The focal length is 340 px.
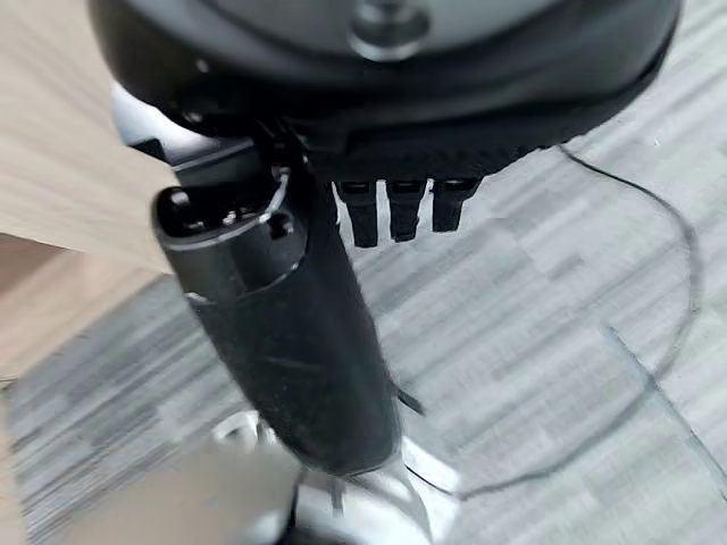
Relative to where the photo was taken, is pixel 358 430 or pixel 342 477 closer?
pixel 358 430

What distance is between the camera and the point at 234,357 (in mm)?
81

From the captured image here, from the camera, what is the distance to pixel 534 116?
0.054 meters

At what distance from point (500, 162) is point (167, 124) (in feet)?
0.204

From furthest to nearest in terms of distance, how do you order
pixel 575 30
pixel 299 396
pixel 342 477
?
pixel 342 477 > pixel 299 396 > pixel 575 30

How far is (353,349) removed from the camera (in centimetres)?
8.7

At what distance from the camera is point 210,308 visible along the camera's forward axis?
0.073 meters

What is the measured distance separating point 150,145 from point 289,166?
0.089ft

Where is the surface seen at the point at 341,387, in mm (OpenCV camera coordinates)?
(-6, 27, 90)

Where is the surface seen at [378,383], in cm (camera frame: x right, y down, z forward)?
(0.5, 2.8, 9.8)

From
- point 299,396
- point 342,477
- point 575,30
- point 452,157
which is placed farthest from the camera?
point 342,477

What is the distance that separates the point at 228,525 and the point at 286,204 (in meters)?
0.139

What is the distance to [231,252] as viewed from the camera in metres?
0.064

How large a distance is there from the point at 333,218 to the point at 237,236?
0.077 ft

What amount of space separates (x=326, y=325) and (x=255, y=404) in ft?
0.107

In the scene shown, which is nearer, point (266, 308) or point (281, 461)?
point (266, 308)

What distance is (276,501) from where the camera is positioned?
0.143 metres

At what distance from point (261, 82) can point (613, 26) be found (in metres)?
0.048

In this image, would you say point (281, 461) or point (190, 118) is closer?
point (190, 118)

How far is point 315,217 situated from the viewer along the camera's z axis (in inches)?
2.76

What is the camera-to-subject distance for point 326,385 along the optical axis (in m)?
0.088

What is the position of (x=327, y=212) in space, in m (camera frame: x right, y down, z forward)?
(-0.008, -0.016, 0.075)

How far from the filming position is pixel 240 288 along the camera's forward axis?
6.8cm
